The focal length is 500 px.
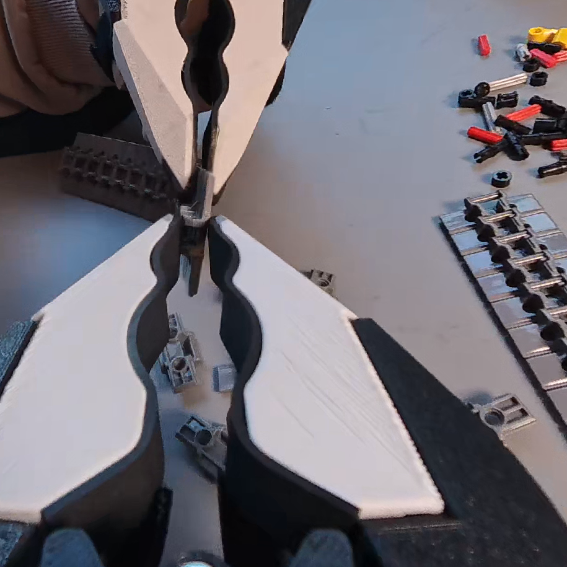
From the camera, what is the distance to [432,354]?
19.6 centimetres

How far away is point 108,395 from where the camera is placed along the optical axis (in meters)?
0.08

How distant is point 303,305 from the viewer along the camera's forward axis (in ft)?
0.33

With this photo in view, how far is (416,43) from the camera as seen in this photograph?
1.065 feet

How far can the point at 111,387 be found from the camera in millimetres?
77

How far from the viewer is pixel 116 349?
84mm

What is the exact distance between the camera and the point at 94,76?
29.3 centimetres
